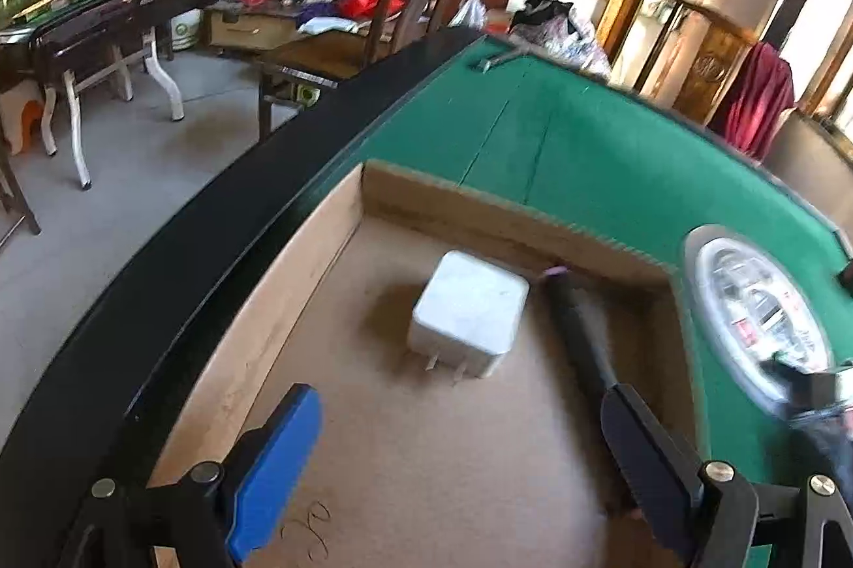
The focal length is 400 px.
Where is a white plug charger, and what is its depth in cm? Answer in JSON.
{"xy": [469, 321], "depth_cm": 17.9}
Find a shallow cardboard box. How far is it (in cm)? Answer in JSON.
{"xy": [517, 222], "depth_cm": 23.2}
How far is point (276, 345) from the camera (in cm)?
16.6
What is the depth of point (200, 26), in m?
1.828
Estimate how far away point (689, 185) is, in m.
0.410
